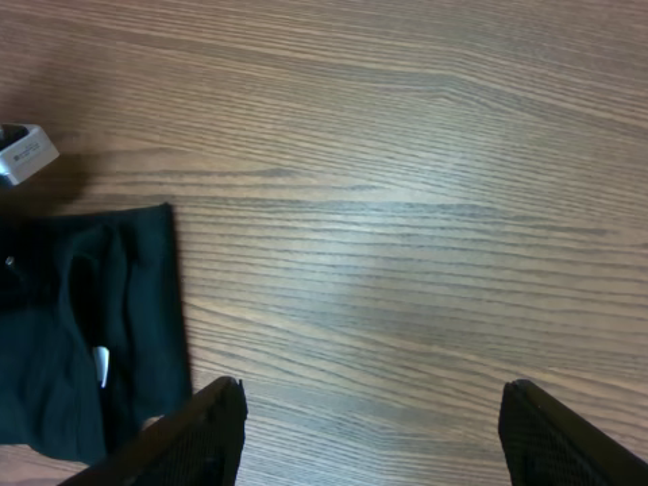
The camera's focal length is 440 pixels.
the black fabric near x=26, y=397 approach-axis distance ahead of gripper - 20.1 centimetres
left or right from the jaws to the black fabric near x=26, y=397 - Left
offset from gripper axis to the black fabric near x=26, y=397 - Left 28.9 centimetres, then down 19.8 centimetres
